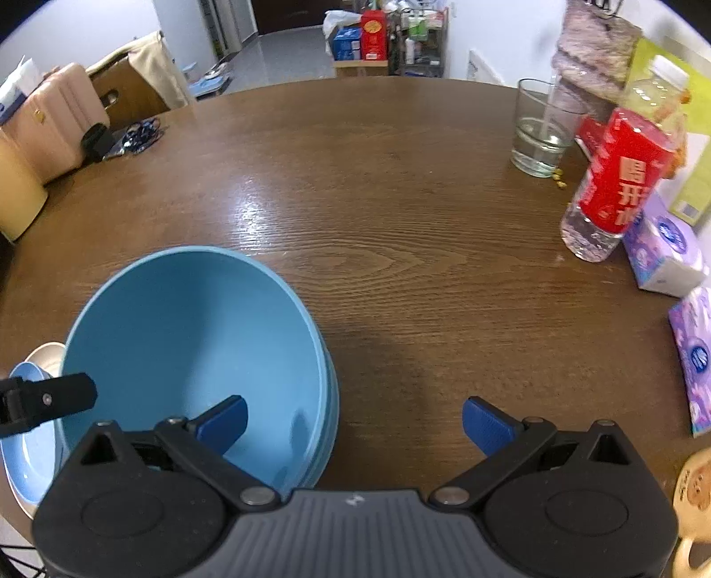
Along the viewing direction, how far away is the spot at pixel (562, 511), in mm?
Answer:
The spot at pixel (562, 511) sits about 45 millimeters away.
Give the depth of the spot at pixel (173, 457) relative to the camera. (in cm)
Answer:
Somewhere near 7 centimeters.
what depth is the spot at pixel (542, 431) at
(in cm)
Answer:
It's roughly 8 centimeters from the lens.
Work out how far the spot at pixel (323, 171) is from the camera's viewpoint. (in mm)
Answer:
About 353 millimeters.
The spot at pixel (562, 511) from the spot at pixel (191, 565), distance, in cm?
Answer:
Roughly 6 centimeters in a straight line.
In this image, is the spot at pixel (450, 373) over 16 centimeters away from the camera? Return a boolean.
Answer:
True
